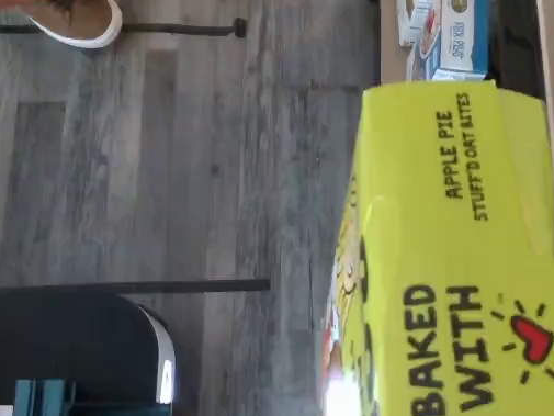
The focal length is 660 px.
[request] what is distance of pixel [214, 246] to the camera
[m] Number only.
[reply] 1.077
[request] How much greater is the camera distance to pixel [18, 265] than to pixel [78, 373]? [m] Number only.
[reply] 0.410
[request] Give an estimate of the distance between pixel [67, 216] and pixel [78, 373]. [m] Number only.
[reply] 0.481
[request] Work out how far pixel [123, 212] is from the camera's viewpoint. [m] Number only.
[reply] 1.101
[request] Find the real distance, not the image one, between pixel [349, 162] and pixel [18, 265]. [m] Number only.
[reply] 0.562
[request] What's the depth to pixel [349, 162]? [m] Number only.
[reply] 1.120
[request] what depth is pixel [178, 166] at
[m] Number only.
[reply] 1.126
